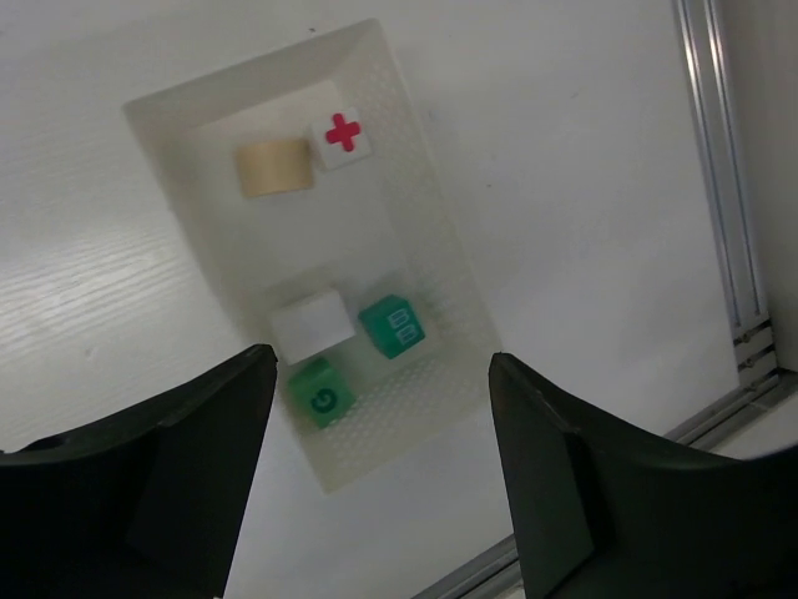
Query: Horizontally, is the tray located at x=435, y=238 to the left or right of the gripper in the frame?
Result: right
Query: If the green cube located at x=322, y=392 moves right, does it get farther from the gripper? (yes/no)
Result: no
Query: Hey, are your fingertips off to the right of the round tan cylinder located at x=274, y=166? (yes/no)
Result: yes
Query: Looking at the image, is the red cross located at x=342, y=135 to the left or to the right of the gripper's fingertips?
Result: left
